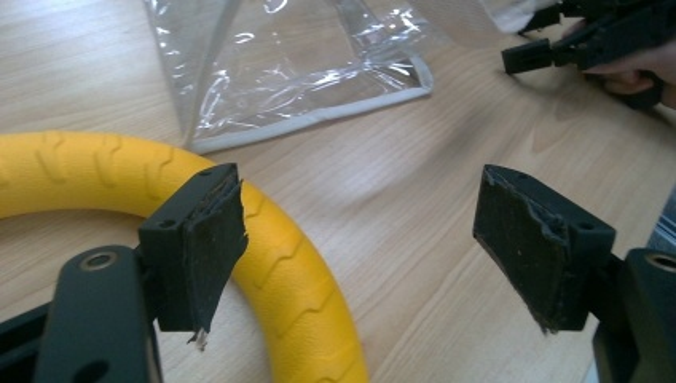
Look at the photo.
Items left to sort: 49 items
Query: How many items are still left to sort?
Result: There are 49 items left to sort.
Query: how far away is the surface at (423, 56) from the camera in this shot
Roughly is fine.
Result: 13 inches
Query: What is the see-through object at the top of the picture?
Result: A clear plastic bag
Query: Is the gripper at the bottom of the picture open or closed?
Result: It is open
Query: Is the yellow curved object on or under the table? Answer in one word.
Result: On
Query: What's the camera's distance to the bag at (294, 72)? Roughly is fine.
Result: 11 inches
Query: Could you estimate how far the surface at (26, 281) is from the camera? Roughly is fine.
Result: 7 inches
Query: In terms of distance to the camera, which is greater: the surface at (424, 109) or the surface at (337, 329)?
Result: the surface at (424, 109)
